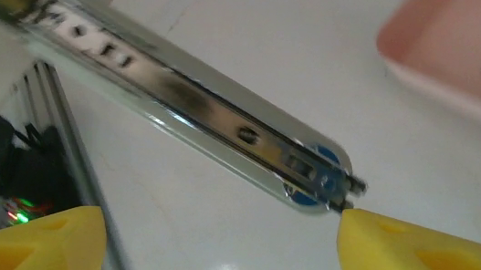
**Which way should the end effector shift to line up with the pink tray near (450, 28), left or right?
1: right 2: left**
1

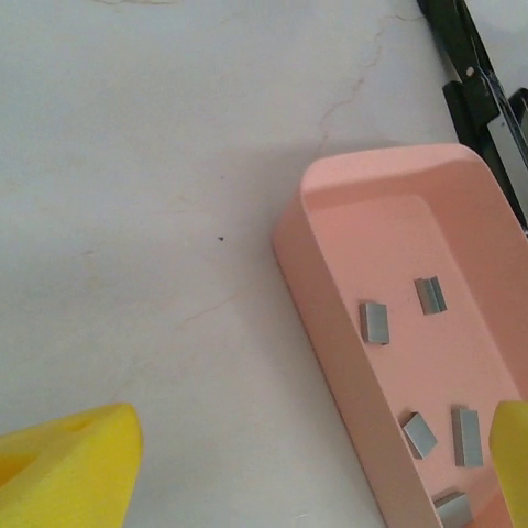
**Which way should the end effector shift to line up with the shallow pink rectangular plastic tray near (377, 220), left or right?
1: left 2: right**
2

